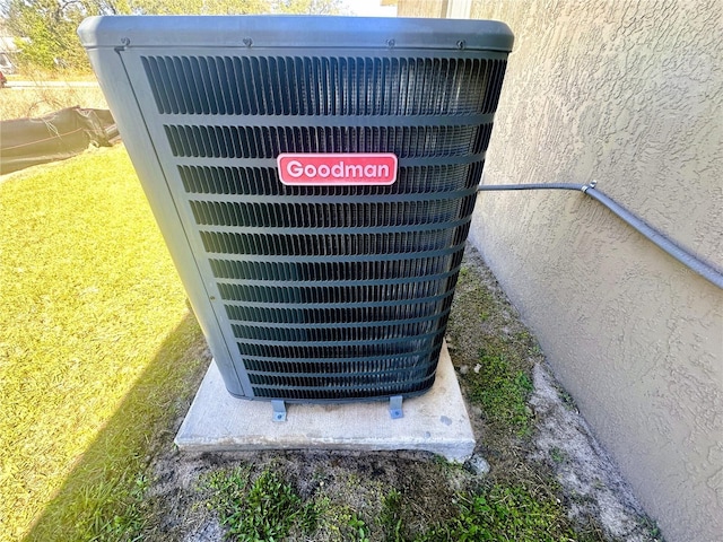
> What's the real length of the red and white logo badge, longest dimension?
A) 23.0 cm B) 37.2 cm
A)
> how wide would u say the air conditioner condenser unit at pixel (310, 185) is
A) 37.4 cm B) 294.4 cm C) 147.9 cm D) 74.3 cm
D)
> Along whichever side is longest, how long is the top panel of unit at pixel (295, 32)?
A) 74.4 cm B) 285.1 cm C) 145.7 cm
A)
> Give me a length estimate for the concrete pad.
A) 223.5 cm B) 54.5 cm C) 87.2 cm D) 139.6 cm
C)
